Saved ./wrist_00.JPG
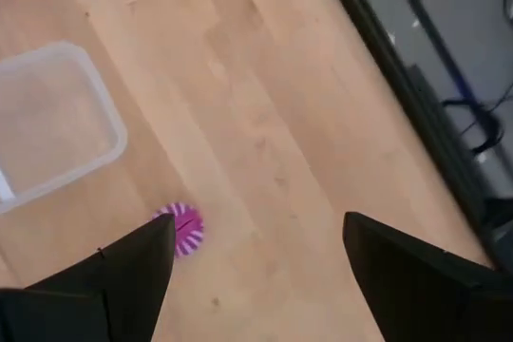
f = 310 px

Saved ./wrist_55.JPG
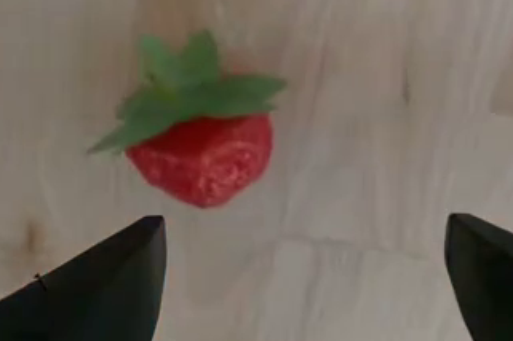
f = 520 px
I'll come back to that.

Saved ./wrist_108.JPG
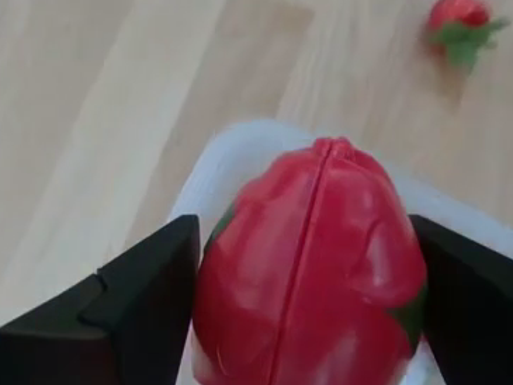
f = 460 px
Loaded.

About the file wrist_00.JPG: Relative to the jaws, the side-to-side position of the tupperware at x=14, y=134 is twenty-three centimetres left.
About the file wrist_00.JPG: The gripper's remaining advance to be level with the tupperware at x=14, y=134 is twenty-one centimetres.
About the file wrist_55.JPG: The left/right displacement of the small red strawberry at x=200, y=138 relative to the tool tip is two centimetres left.
